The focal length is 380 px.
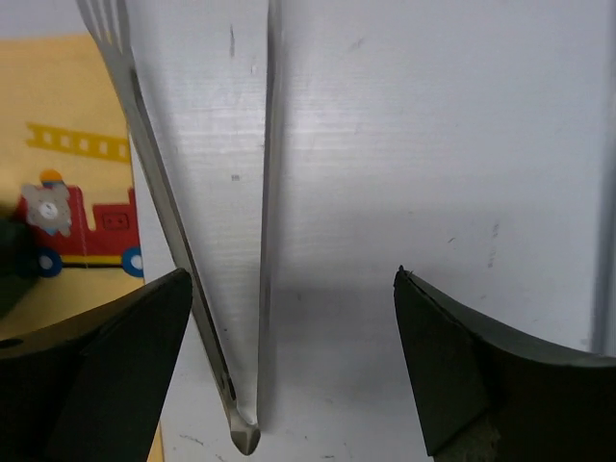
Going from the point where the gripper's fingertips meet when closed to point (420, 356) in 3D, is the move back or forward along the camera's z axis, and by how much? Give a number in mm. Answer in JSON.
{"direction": "back", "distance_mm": 32}

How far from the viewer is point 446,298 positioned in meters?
0.11

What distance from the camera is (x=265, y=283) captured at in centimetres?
21.3

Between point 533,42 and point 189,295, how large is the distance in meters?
0.20

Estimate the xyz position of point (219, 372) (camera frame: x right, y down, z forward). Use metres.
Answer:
(-0.052, 0.080, 0.223)

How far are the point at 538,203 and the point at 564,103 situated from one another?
0.170 ft

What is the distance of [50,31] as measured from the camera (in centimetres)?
19.8

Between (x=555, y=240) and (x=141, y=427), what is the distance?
21.0 cm

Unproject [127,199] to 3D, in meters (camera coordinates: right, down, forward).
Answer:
(-0.101, -0.021, 0.209)

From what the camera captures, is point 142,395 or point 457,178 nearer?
point 142,395

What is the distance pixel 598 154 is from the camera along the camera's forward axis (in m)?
0.19

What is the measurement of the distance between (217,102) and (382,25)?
94 millimetres

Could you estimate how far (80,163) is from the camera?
0.21 m

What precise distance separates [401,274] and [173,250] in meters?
0.13

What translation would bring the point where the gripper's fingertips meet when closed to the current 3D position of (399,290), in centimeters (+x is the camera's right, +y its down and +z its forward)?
(4.1, 0.4, -0.6)

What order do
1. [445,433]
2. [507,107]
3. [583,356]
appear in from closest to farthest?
1. [583,356]
2. [445,433]
3. [507,107]

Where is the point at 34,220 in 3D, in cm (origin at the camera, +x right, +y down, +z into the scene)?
(-15.7, -0.9, 21.4)

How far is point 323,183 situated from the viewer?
0.20 m

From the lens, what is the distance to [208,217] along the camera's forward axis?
0.21 meters

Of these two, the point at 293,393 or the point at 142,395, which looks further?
the point at 293,393

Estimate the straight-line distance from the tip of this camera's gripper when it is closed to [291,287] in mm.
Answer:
64

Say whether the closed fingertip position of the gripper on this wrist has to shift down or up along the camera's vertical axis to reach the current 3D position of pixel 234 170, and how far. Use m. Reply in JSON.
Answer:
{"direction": "up", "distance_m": 0.052}

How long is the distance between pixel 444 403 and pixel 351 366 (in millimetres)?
126

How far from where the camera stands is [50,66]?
200 mm

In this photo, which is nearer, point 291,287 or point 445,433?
point 445,433

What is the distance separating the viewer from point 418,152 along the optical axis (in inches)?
7.76

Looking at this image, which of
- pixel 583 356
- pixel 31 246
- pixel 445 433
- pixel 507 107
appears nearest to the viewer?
pixel 583 356
